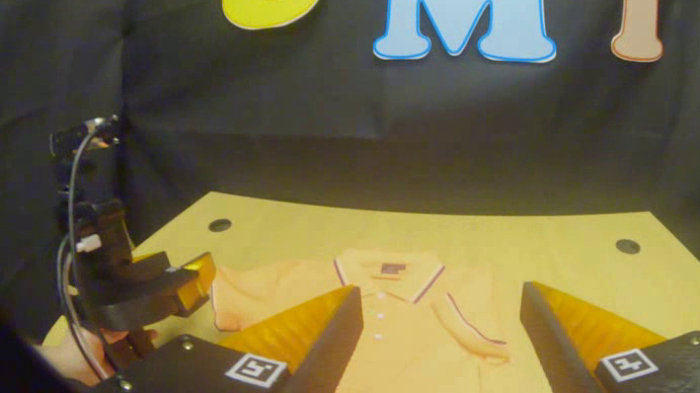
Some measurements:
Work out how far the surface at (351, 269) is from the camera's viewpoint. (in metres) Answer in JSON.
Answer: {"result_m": 0.525}
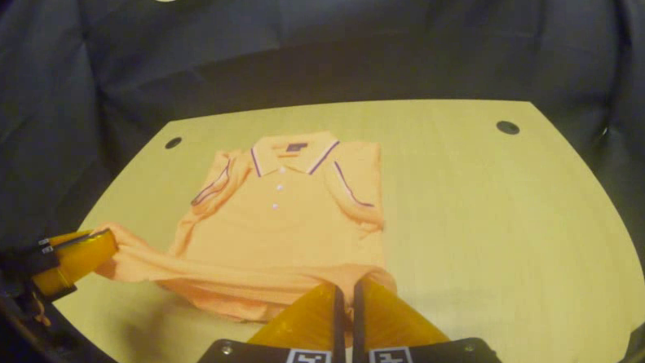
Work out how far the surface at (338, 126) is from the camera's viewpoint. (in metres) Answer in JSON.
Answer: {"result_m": 0.567}
